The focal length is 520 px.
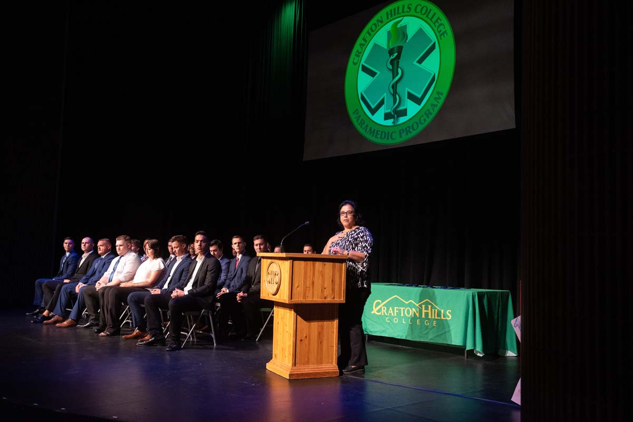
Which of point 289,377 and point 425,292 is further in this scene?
point 425,292

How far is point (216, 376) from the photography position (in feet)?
13.9

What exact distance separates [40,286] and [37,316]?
0.57 metres

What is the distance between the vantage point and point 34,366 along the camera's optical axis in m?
4.46

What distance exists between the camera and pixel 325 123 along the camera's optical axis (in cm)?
805

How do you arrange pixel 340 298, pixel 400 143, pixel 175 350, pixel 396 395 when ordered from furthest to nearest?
1. pixel 400 143
2. pixel 175 350
3. pixel 340 298
4. pixel 396 395

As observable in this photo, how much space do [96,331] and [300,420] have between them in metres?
4.49

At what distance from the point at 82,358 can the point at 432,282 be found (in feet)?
14.6

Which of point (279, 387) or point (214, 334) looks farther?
point (214, 334)

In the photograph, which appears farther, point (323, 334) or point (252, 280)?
point (252, 280)

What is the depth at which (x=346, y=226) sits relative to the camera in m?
4.59

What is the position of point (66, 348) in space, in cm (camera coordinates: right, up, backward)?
(-260, -143, -542)

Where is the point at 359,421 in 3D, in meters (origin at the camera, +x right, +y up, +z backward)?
(0.25, -1.22, -3.01)

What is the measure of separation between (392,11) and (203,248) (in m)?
4.07

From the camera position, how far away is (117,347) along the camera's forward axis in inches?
219

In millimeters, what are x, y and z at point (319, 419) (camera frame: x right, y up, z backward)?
(17, -1217, -3041)

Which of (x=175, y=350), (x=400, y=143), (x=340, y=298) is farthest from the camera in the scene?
(x=400, y=143)

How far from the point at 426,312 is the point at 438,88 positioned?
8.95 ft

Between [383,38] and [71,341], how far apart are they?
549 centimetres

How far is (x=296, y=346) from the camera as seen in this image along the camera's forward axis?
419 centimetres

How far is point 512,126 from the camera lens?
5707 mm

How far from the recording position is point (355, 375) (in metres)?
4.38

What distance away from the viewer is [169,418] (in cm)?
300
